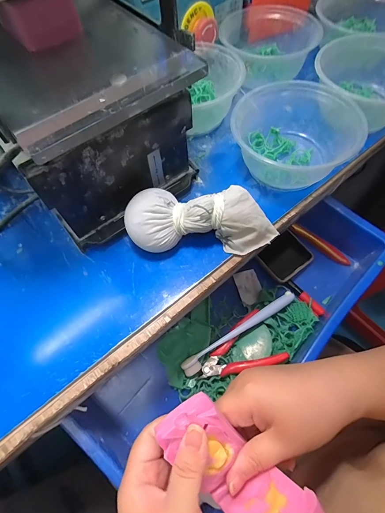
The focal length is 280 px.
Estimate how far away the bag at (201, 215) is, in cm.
28.8
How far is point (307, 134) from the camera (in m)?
0.296
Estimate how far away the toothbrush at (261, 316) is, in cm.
39.1
